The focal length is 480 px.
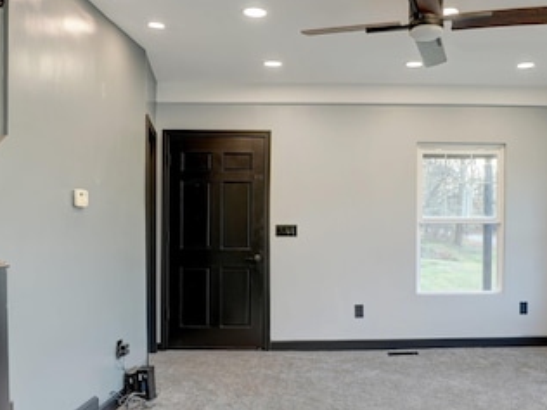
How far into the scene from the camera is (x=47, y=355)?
103 inches

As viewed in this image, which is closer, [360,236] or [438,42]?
[438,42]

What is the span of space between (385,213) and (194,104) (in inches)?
83.4

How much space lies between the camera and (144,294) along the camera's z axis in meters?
4.03

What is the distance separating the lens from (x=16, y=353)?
7.78 feet

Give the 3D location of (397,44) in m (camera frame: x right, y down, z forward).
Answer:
(0.92, -1.16, 3.43)

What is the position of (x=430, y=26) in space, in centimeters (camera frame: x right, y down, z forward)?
(79, -88, 232)

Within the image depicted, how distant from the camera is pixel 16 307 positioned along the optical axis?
241 centimetres

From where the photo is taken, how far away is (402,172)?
4591mm

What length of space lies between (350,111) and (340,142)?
1.06ft

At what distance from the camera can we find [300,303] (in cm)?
465

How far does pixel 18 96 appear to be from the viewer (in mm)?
2473

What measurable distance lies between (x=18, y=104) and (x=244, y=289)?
276cm

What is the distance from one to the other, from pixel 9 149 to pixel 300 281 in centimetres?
284

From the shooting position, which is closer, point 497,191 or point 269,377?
point 269,377

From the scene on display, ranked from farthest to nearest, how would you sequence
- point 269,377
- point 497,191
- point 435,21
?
point 497,191 → point 269,377 → point 435,21

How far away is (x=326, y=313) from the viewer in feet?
15.2

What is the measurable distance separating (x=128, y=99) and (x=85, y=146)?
771mm

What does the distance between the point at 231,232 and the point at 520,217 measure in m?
2.86

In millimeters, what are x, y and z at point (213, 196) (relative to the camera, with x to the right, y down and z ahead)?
(-533, -75, 4818)

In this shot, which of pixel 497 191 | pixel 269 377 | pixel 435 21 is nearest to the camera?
pixel 435 21

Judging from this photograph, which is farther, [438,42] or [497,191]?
[497,191]

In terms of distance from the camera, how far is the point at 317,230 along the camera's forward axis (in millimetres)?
4654
